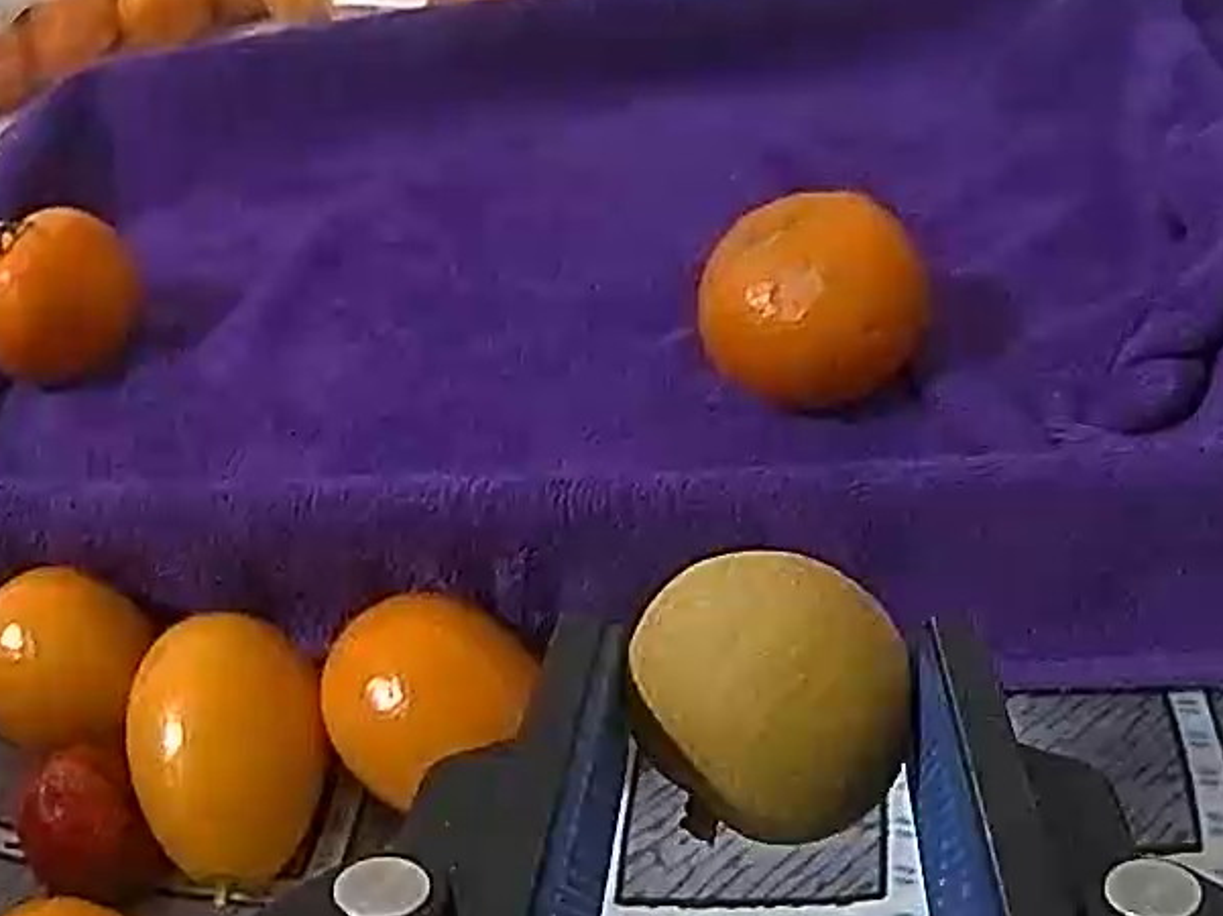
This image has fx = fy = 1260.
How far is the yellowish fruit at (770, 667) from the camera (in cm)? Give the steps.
Physical size ≈ 2.7 cm
Opposite edges: (770, 550), (770, 843)
Size in the image = 843 − 550 = 293 px
Distance = focal length × physical size ÷ size in the image = 1260 × 2.7 ÷ 293 = 11.6 cm
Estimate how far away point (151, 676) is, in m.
0.165
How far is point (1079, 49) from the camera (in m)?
0.307
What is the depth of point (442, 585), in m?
0.178
